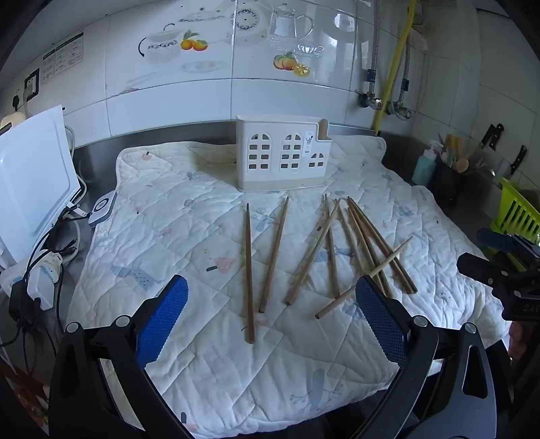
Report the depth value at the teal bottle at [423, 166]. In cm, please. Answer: Around 51.5 cm.
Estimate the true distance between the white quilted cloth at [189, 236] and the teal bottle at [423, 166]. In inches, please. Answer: 26.3 in or so.
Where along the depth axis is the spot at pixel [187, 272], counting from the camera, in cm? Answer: That's 24.1 cm.
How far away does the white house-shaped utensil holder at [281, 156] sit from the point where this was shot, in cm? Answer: It's roughly 38.0 cm from the lens.
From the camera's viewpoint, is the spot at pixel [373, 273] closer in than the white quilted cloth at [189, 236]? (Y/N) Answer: Y
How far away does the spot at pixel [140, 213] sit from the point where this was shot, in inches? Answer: I'd estimate 12.8 in.
